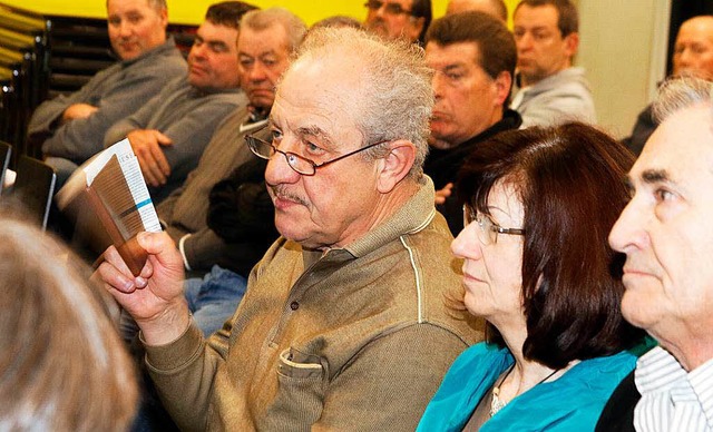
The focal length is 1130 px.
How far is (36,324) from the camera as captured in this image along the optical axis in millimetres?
1062

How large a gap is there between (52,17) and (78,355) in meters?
7.55

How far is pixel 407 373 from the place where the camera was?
2.25 meters

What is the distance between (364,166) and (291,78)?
0.26 metres

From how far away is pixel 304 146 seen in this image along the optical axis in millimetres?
2496

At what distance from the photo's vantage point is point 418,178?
8.46ft

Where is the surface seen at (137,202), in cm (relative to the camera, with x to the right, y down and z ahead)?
(-45, -3, 232)

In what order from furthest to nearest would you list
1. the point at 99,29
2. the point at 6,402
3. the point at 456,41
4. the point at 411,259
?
the point at 99,29, the point at 456,41, the point at 411,259, the point at 6,402

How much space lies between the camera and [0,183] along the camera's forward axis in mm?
3748

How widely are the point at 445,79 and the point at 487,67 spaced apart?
0.15m

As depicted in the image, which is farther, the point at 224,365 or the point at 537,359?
the point at 224,365

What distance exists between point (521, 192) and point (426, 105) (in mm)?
540

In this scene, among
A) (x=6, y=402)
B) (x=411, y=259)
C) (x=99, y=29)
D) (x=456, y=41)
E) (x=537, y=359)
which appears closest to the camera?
(x=6, y=402)

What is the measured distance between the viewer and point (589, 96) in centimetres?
518

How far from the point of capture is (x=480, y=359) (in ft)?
7.25

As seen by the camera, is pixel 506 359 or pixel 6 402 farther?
pixel 506 359

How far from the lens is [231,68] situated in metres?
5.48

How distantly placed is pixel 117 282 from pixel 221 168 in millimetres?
2048

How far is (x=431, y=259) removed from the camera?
2424mm

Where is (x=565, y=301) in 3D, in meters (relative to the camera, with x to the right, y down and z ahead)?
(0.36, 0.15, 1.97)

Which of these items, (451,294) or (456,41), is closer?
(451,294)

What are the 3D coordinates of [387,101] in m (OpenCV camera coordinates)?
(0.07, -0.25, 2.46)

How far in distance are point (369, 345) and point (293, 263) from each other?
47 cm
